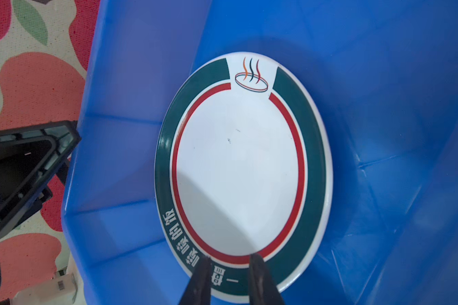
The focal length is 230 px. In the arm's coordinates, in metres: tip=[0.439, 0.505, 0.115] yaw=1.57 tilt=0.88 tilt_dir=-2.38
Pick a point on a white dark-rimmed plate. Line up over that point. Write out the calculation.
White dark-rimmed plate: at (245, 161)
Spot straight below the gripper: (296, 232)
Error right in the picture ≈ -0.045 m
Error up in the picture ≈ 0.044 m
Picture right, in the arm's axes = (cos(yaw), sin(yaw)) = (cos(1.57), sin(1.57)) = (0.001, 1.000)
Picture up, in the arm's axes = (-sin(yaw), cos(yaw)) = (-1.000, 0.001)
Move = error right × picture right + error up × picture up = -0.045 × (0.001, 1.000) + 0.044 × (-1.000, 0.001) = (-0.044, -0.045) m
Goal = tip + move = (0.439, 0.505) + (-0.044, -0.045) = (0.395, 0.460) m
Length of the move = √((-0.044)² + (-0.045)²) = 0.063 m
Already lined up (within 0.02 m)? 0.063 ≥ 0.02, so no
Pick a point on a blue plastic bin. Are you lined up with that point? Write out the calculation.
Blue plastic bin: at (411, 30)
Spot straight below the gripper: (296, 232)
Error right in the picture ≈ 0.067 m
Error up in the picture ≈ 0.109 m
Picture right, in the arm's axes = (cos(yaw), sin(yaw)) = (cos(1.57), sin(1.57)) = (0.001, 1.000)
Picture up, in the arm's axes = (-sin(yaw), cos(yaw)) = (-1.000, 0.001)
Move = error right × picture right + error up × picture up = 0.067 × (0.001, 1.000) + 0.109 × (-1.000, 0.001) = (-0.109, 0.067) m
Goal = tip + move = (0.439, 0.505) + (-0.109, 0.067) = (0.330, 0.572) m
Length of the move = √((-0.109)² + 0.067²) = 0.128 m
Lined up (within 0.02 m)? 0.128 ≥ 0.02, so no
